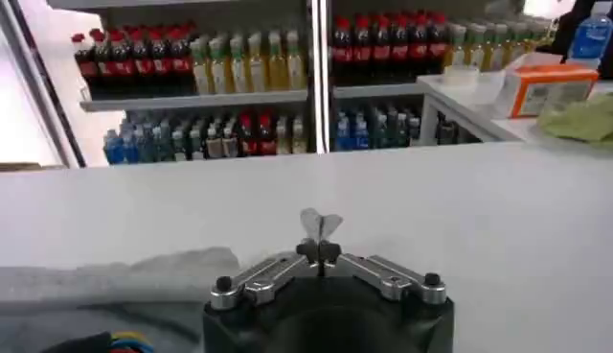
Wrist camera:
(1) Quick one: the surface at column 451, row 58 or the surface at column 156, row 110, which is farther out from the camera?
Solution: the surface at column 156, row 110
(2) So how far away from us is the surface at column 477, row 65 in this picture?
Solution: approximately 47.6 in
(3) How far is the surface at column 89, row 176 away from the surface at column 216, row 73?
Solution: approximately 31.6 in
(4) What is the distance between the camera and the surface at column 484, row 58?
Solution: approximately 47.2 in
